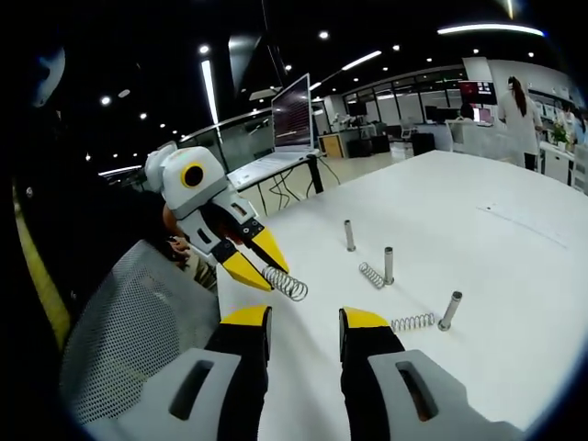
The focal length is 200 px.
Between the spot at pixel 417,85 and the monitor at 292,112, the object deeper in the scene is the spot at pixel 417,85.
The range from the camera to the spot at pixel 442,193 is 0.43 metres.
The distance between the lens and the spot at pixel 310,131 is 0.51 metres.
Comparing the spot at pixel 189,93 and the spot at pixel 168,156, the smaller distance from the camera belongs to the spot at pixel 168,156.
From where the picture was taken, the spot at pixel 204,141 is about 5.24 metres away.
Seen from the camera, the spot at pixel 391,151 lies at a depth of 4.60 metres.
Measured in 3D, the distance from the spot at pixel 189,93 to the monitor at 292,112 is 4.40 metres.
